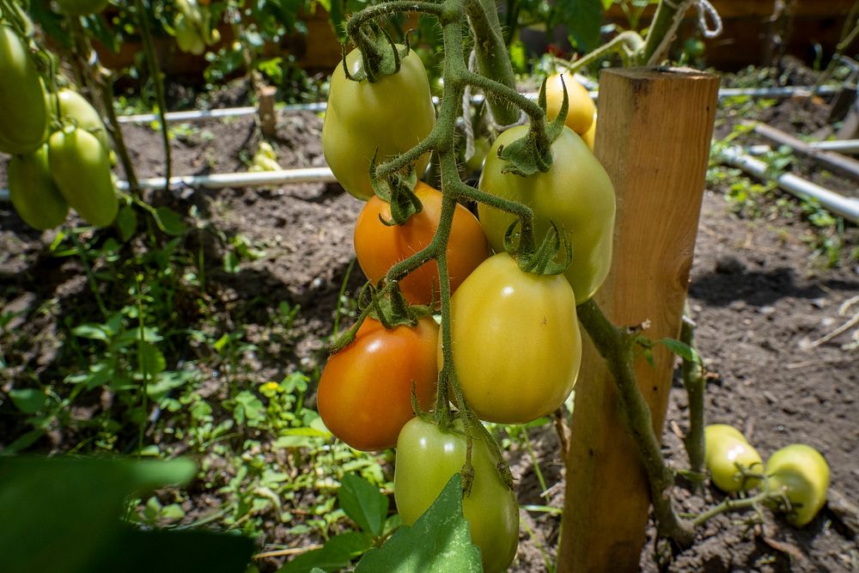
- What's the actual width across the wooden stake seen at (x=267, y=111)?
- 2.6 cm
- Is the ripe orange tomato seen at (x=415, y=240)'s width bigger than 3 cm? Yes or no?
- yes
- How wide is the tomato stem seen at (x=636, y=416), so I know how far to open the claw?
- 1.5 cm
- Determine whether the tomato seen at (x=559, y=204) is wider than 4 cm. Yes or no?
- yes
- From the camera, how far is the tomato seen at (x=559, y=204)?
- 30.2 cm
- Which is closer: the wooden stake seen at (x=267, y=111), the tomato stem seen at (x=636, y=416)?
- the tomato stem
